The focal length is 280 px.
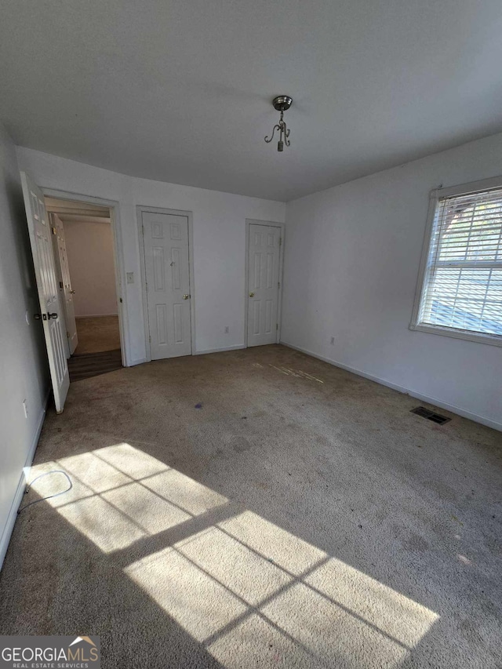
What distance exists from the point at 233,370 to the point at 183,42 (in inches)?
124

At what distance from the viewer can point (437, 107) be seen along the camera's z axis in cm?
194

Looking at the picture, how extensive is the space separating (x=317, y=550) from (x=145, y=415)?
1839 mm

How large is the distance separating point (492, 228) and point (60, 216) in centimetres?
739

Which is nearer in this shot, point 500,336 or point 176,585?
point 176,585

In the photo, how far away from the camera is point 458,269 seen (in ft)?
8.79

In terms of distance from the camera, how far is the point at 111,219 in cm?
355

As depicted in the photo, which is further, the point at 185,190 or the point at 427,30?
the point at 185,190

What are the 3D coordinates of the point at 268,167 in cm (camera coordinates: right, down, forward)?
(20, -187, 311)

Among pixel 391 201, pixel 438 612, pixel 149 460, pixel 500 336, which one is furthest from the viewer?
pixel 391 201

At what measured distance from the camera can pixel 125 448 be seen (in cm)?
216

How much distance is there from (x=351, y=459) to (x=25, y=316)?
2.89 metres

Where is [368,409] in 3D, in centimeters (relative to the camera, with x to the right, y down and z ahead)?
(120, 77, 283)

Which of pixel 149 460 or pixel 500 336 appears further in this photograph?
pixel 500 336

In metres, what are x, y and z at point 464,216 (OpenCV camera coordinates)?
(1.99, -1.11, 2.59)

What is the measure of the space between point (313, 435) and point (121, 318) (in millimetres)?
2887

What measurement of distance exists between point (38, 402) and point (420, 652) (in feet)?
9.66

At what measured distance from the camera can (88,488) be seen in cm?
177

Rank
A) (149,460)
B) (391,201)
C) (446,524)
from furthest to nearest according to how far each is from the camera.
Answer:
1. (391,201)
2. (149,460)
3. (446,524)

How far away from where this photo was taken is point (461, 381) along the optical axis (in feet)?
8.84

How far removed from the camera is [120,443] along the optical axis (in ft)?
7.26

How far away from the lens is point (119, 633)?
41.6 inches

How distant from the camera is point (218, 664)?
98cm
